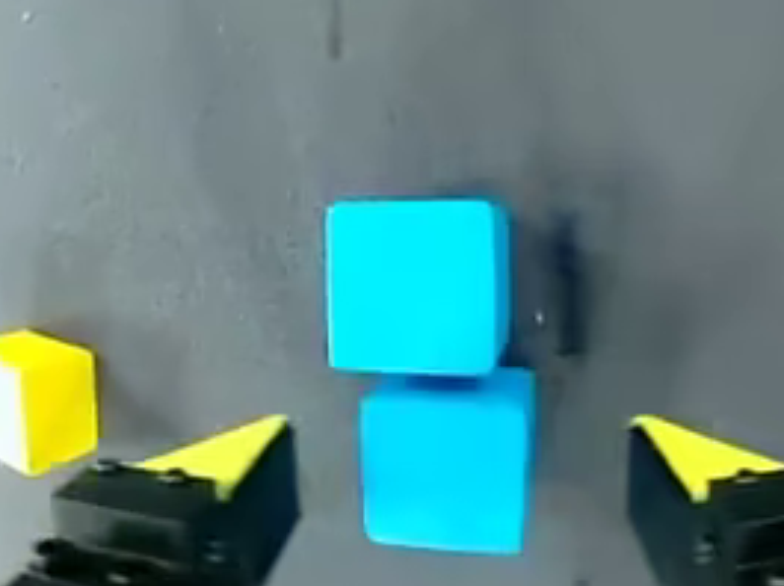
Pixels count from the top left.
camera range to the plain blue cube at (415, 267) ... 10cm
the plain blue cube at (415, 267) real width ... 3cm
